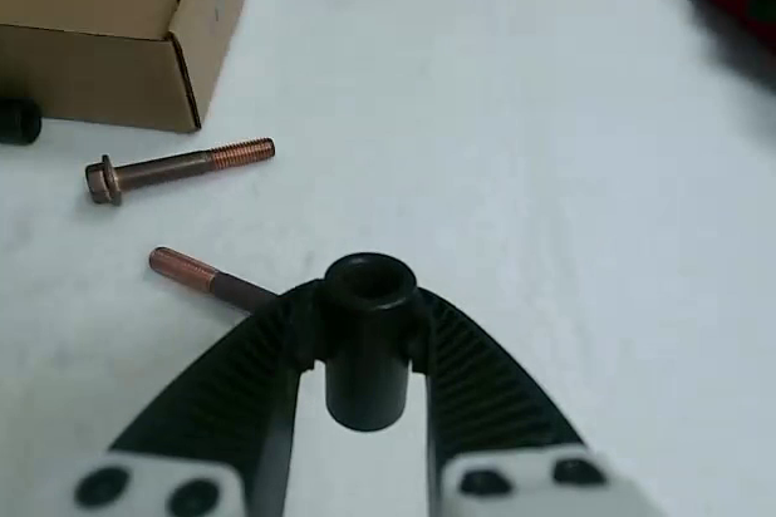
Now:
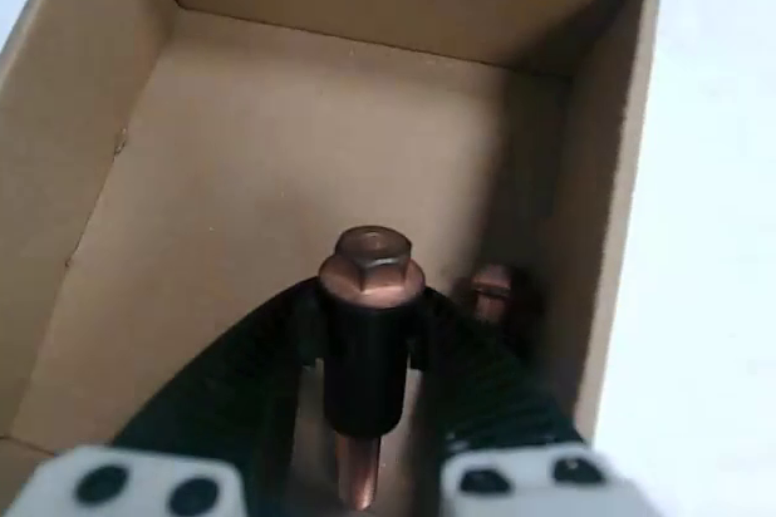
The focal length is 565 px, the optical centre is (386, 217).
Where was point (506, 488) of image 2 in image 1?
on the gripper
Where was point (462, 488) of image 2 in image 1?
on the gripper
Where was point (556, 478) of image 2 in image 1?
on the gripper
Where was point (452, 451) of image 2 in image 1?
on the gripper
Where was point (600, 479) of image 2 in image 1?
on the gripper
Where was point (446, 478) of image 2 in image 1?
on the gripper
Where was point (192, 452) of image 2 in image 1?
on the gripper
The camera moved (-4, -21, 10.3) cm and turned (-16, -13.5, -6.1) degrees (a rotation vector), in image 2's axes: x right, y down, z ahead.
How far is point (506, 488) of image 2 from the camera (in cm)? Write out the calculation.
In image 1: it moves with the camera, so can't triangulate
Depth by eye: about 7.5 cm
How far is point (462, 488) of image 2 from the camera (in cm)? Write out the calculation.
In image 1: it moves with the camera, so can't triangulate
Depth by eye: about 7.5 cm
